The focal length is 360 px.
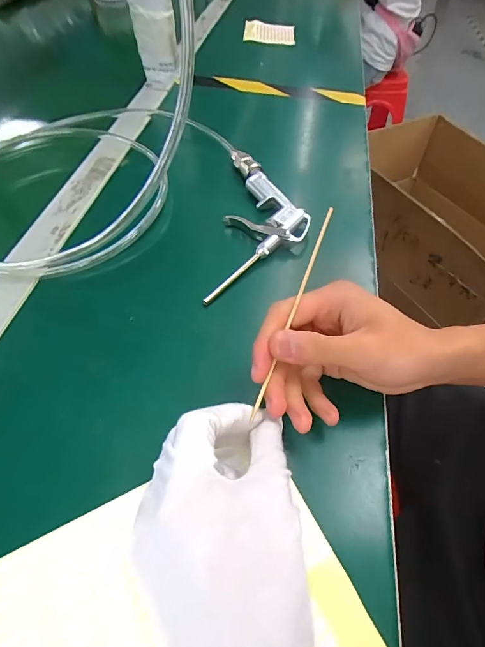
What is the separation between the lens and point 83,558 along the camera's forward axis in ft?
0.70

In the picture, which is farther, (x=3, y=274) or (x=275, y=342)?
(x=3, y=274)

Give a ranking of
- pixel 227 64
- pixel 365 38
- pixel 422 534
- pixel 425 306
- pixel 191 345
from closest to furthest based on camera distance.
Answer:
pixel 191 345 < pixel 422 534 < pixel 425 306 < pixel 227 64 < pixel 365 38

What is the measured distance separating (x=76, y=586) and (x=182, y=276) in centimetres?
24.2

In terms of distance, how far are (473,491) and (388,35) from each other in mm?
1616

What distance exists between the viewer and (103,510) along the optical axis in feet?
0.75

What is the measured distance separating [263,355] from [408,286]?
2.703ft

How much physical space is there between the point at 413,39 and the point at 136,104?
4.605ft

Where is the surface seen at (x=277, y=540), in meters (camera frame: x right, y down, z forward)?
(0.018, 0.103, 0.166)

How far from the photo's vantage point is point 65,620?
196 millimetres

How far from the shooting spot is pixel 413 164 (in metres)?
1.17

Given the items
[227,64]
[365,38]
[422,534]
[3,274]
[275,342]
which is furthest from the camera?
[365,38]

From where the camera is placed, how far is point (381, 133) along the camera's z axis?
40.54 inches

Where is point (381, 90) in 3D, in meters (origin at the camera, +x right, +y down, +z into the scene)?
(0.593, -0.969, 1.501)

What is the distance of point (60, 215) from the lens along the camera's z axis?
1.337ft

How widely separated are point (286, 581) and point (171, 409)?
14.3 centimetres

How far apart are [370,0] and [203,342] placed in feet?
5.25

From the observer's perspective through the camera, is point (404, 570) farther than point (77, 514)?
Yes

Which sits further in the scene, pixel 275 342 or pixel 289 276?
pixel 289 276

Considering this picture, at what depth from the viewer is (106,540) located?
218mm

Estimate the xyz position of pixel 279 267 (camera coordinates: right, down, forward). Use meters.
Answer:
(0.041, -0.055, 0.370)

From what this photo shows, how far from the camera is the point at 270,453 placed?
0.20 m

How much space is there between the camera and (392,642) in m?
0.18
